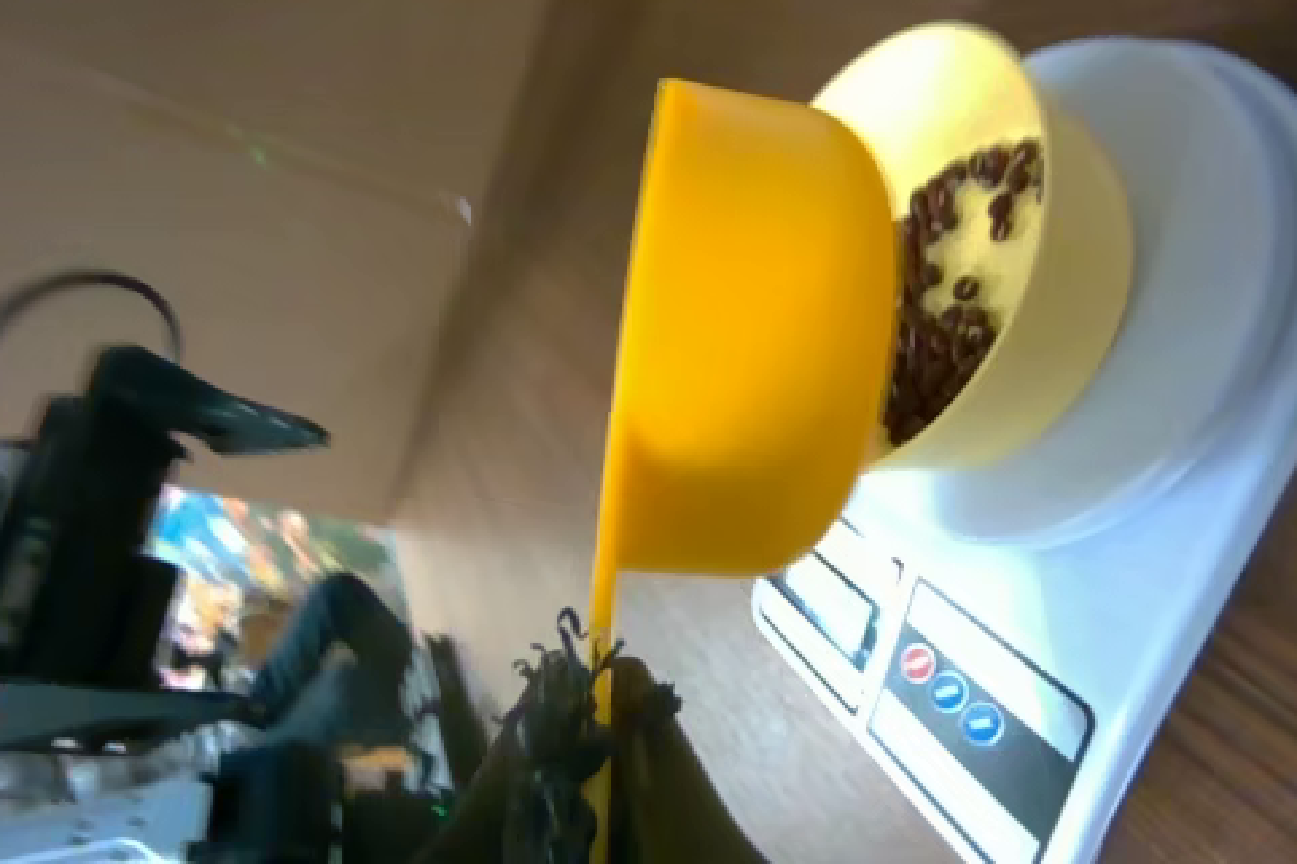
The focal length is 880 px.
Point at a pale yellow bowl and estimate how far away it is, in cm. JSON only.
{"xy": [937, 98], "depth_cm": 24.4}
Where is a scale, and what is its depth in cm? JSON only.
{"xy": [991, 620], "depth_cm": 24.0}
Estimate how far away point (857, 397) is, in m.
0.104
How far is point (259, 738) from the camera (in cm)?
53.6
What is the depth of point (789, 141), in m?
0.109
